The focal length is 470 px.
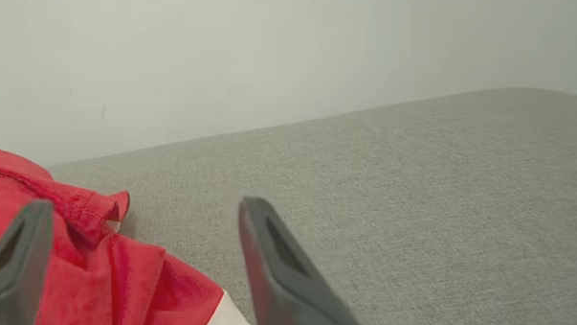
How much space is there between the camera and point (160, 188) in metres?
0.368

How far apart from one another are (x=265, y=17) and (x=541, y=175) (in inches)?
14.29

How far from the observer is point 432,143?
40.9cm

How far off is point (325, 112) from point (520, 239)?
15.38 inches

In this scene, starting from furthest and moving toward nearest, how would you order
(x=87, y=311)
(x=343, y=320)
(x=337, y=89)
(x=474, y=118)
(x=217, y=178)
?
(x=337, y=89) → (x=474, y=118) → (x=217, y=178) → (x=87, y=311) → (x=343, y=320)

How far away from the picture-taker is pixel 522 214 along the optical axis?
1.037ft

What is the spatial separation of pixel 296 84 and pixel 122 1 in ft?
0.800

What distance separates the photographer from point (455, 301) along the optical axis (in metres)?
0.252

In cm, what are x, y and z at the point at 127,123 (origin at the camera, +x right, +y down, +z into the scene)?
(-21.4, -5.6, 61.5)

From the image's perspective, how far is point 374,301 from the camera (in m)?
0.251

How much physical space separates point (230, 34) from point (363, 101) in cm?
19.5

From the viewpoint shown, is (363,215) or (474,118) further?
(474,118)

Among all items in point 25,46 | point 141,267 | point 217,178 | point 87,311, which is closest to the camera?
point 87,311

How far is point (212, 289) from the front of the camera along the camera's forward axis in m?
0.217

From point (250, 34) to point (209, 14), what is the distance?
0.057 metres

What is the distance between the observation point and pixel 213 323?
0.672ft

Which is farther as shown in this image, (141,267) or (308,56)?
(308,56)

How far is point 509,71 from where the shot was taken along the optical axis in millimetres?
686

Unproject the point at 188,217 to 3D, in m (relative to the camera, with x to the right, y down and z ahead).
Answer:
(-0.068, 0.038, 0.323)

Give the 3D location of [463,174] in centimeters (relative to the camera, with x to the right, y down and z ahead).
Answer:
(11.6, 1.0, 36.1)

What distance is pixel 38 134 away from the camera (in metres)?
0.593

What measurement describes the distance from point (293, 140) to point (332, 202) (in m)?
0.122

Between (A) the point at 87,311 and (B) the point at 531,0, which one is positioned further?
(B) the point at 531,0
